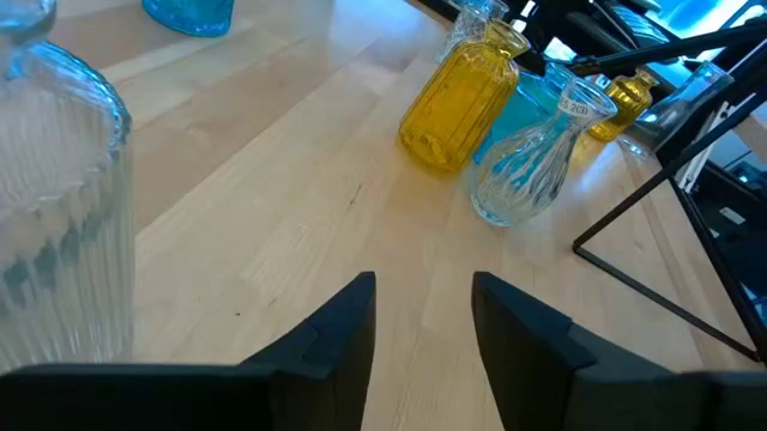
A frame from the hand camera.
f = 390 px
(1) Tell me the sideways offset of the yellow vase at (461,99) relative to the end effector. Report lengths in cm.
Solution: right 4.3 cm
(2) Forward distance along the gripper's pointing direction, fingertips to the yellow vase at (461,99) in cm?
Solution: ~19.4 cm
